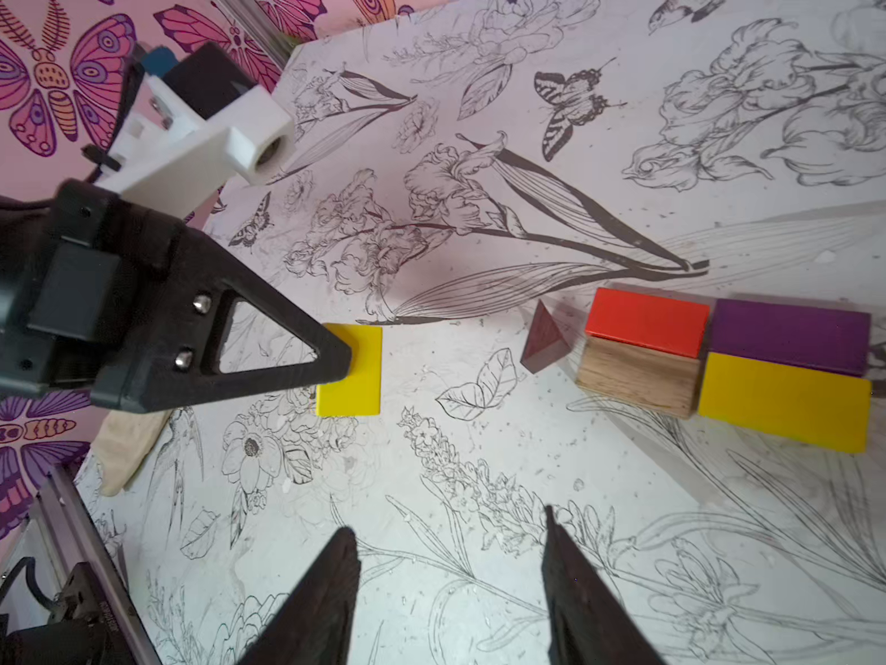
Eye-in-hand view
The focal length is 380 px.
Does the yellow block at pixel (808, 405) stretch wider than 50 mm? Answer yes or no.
No
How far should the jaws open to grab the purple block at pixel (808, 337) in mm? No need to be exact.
Around 29 mm, I'd say.
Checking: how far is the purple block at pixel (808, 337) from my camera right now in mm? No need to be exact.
Looks like 185 mm.
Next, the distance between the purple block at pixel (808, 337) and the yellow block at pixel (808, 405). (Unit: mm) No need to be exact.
32 mm or so.
